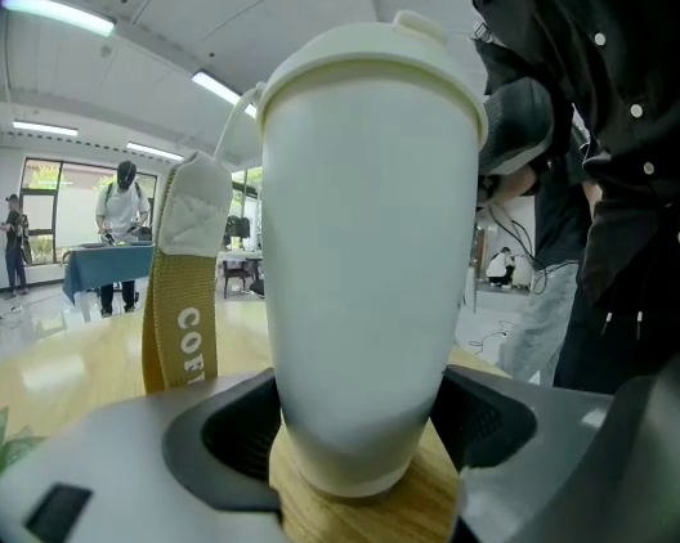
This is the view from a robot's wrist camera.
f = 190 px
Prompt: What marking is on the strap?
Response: White capital letters starting with "COF"

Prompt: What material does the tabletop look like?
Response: Wood

Prompt: Determine whether the white bottle located at column 366, row 274 is positioned at a distance of less than 0.05 meters from the camera. Format: JSON
Response: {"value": false}

Prompt: Which of point column 259, row 148 and point column 329, row 169 is at the greater distance from the camera? Format: JSON
Response: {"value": "point column 259, row 148"}

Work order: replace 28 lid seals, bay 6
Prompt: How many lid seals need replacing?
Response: The work order calls for 28 lid seals to be replaced.

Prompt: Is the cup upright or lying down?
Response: The cup is standing upright.

